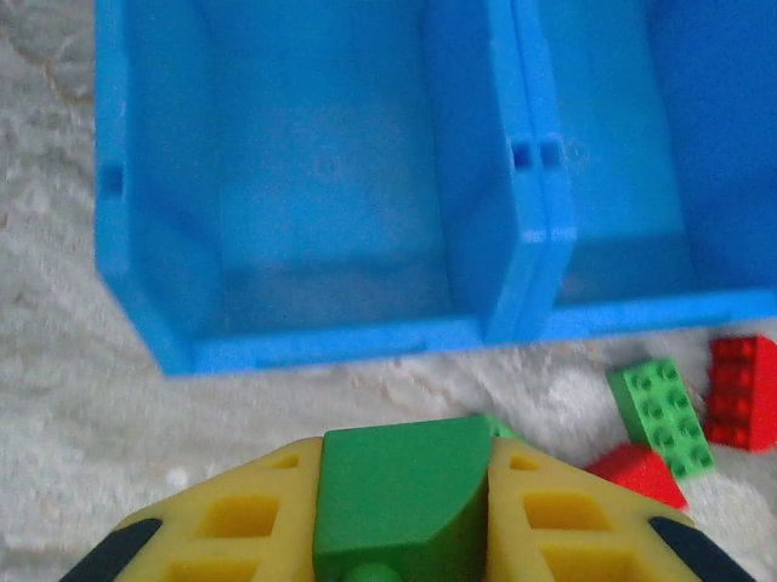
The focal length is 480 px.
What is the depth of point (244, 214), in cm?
26.9
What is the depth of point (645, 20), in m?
0.31
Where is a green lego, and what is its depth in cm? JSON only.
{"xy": [651, 394], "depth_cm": 25.9}
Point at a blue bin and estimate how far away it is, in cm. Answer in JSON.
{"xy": [338, 181], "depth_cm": 27.6}
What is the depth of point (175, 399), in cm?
25.3
